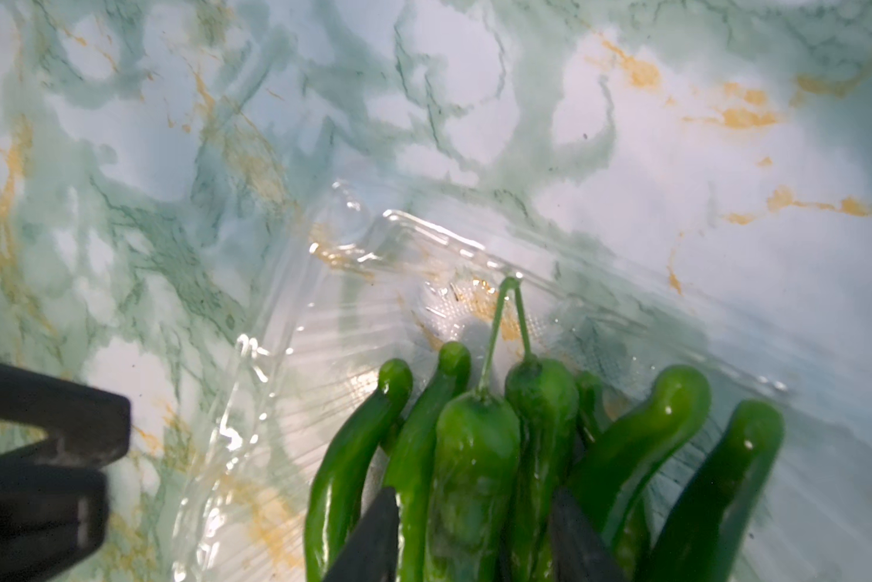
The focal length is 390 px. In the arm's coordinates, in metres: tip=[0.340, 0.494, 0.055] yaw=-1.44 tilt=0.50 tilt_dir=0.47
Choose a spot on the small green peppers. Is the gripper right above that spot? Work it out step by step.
Small green peppers: at (472, 464)
Spot straight below the gripper: (461, 510)
Error right in the image ≈ 0.003 m
Error up in the image ≈ 0.012 m
Image right, in the arm's axes = (cos(yaw), sin(yaw)) = (cos(-1.44), sin(-1.44)) = (0.130, -0.991)
Image up, in the arm's axes = (-sin(yaw), cos(yaw)) = (0.991, 0.130)
Move = error right × image right + error up × image up = 0.003 × (0.130, -0.991) + 0.012 × (0.991, 0.130) = (0.012, -0.001) m
New position = tip + move = (0.340, 0.494) + (0.012, -0.001) = (0.352, 0.493) m
Length of the move = √(0.012² + (-0.001)²) = 0.012 m
Lined up (within 0.02 m)? 0.012 < 0.02, so yes
